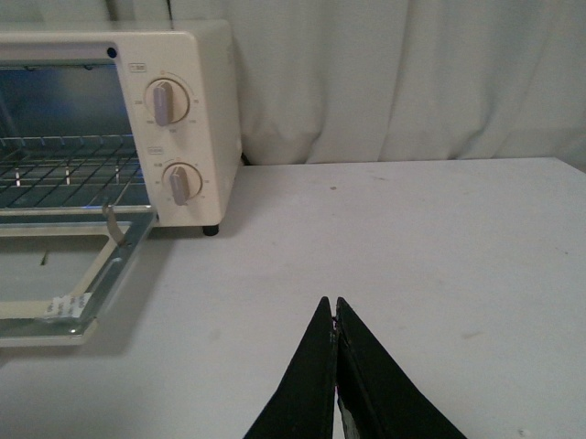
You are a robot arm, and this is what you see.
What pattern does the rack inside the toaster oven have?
The rack has a grid of thin metal wires.
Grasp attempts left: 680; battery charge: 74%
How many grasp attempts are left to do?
There are 680 grasp attempts left.
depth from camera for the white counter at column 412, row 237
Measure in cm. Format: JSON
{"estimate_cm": 39.9}
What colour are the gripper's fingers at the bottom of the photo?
The gripper's fingers are black.
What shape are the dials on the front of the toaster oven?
The dials are round, with a raised grip across the middle.
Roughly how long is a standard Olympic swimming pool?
A standard Olympic swimming pool is 50 metres long.
